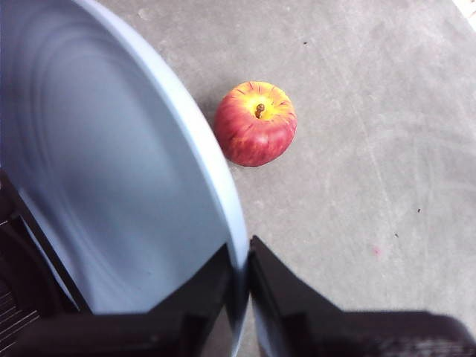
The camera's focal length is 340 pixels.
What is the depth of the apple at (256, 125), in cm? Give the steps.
Actual size ≈ 7.3 cm
Edge pixels: (236, 86), (273, 159)
Size in the image = √((273 - 236)² + (159 - 86)²) = 82 px
Depth = focal length · actual size / size in the image = 340 · 7.3 / 82 = 30.3 cm
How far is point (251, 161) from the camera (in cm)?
31.0
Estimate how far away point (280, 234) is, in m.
0.336
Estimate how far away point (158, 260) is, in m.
0.163
